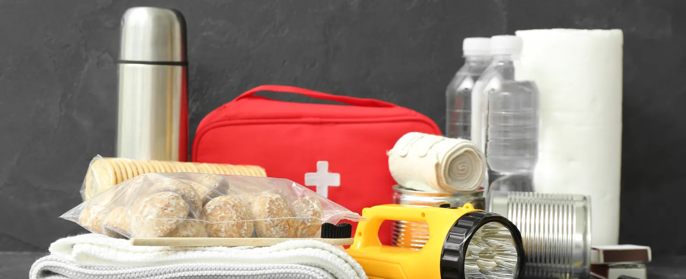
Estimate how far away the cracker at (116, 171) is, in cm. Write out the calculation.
Edges: (112, 157), (120, 183)
Real size ≈ 2.8 cm
Size in pixels = √((120 − 112)² + (183 − 157)²) = 27 px
Focal length ≈ 1500 px
Depth = focal length × real size / size in pixels = 1500 × 2.8 / 27 = 155.6 cm
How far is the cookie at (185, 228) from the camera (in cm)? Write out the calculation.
Edges: (167, 234), (207, 234)
Real size ≈ 3.9 cm
Size in pixels = 207 − 167 = 40 px
Depth = focal length × real size / size in pixels = 1500 × 3.9 / 40 = 146.2 cm
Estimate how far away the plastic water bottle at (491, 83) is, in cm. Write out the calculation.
Edges: (511, 35), (472, 141)
Real size ≈ 13.2 cm
Size in pixels = √((511 − 472)² + (141 − 35)²) = 113 px
Depth = focal length × real size / size in pixels = 1500 × 13.2 / 113 = 175.2 cm
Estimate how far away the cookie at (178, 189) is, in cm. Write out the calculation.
Edges: (151, 185), (202, 209)
Real size ≈ 5.4 cm
Size in pixels = √((202 − 151)² + (209 − 185)²) = 56 px
Depth = focal length × real size / size in pixels = 1500 × 5.4 / 56 = 144.6 cm
